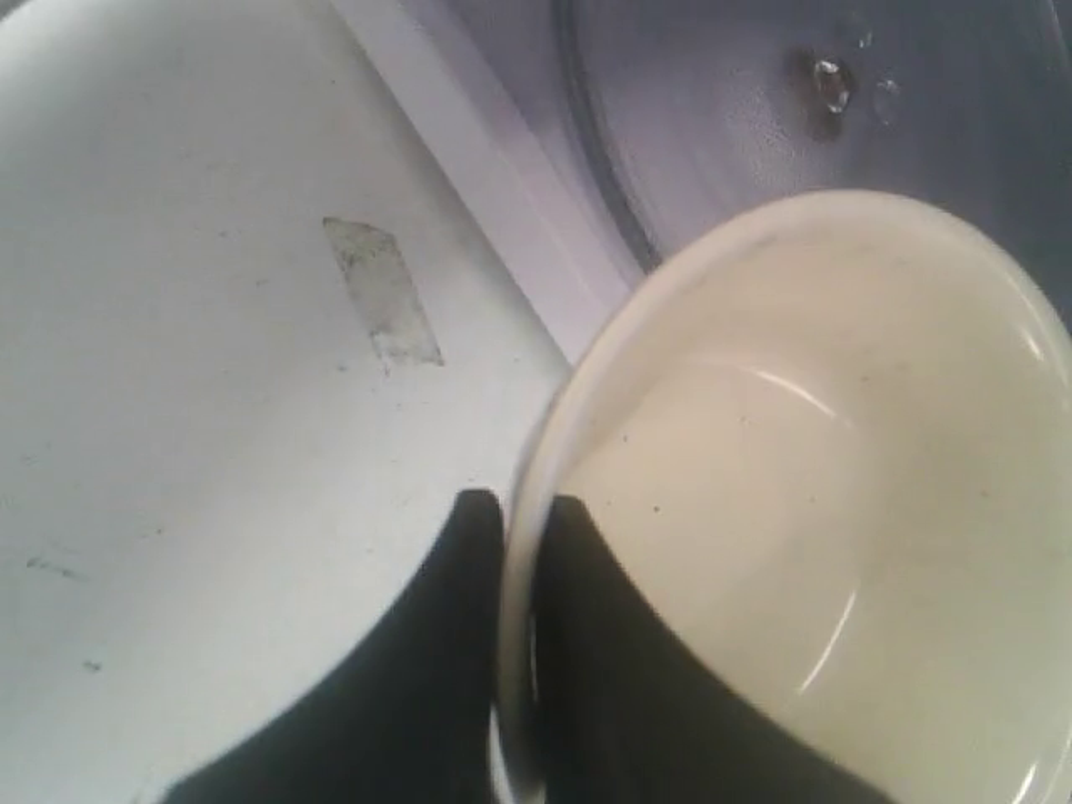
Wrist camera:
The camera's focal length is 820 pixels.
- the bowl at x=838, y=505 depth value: 17.2 cm.
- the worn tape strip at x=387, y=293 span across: 1.9 cm.
